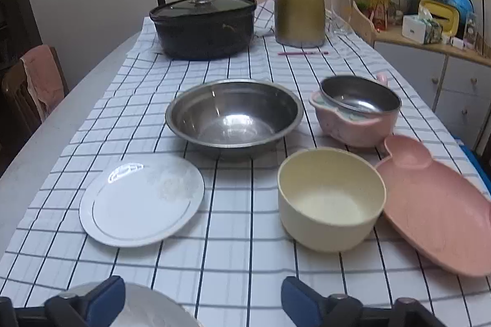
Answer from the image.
1. If the cream bowl at pixel (x=331, y=196) were pushed to the right in the image, would it end up nearer the photo's centre?
no
2. To centre the cream bowl at pixel (x=331, y=196) in the photo, should the camera be panned left or right?
right
